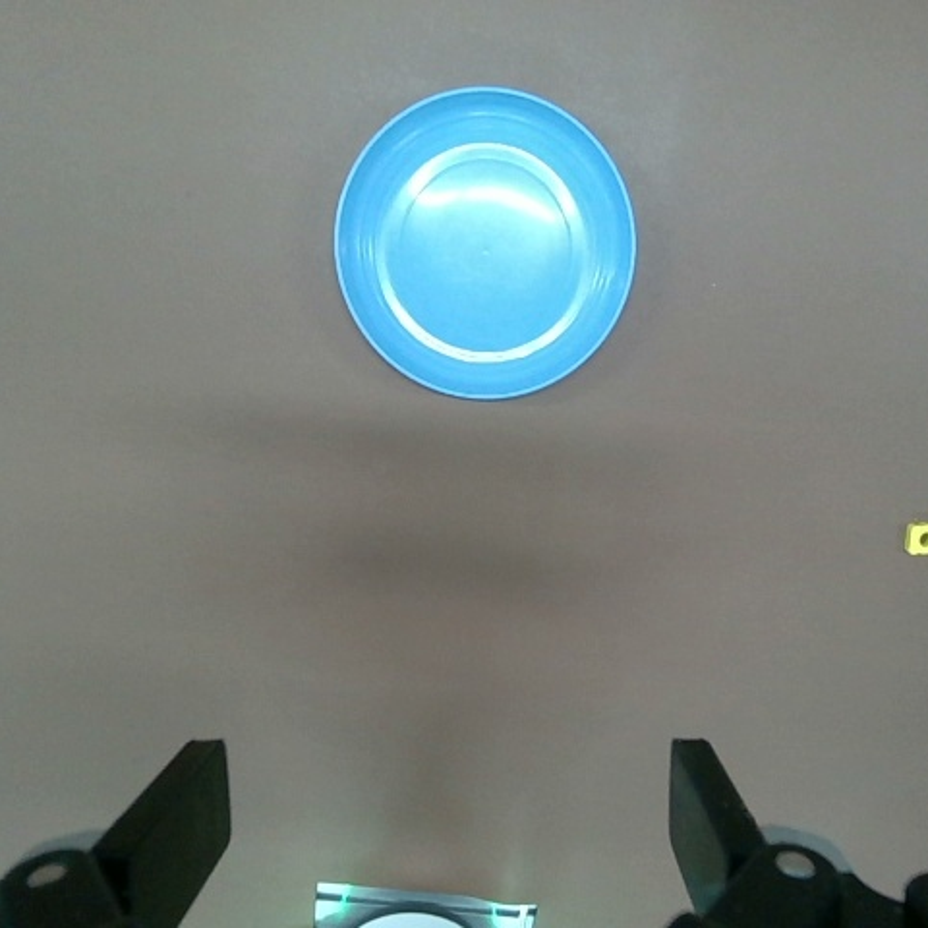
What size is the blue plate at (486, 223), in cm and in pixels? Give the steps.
Real size ≈ 19.6 cm
Edge pixels: (377, 135), (592, 351)
Apparent size = √((592 - 377)² + (351 - 135)²) = 305 px
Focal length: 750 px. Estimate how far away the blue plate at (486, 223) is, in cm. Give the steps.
Depth = focal length · real size / apparent size = 750 · 19.6 / 305 = 48.2 cm
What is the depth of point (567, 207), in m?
0.502
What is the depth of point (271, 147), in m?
0.492
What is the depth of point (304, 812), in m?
0.628
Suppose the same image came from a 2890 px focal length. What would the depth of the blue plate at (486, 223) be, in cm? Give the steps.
Depth = focal length · real size / apparent size = 2890 · 19.6 / 305 = 185.7 cm
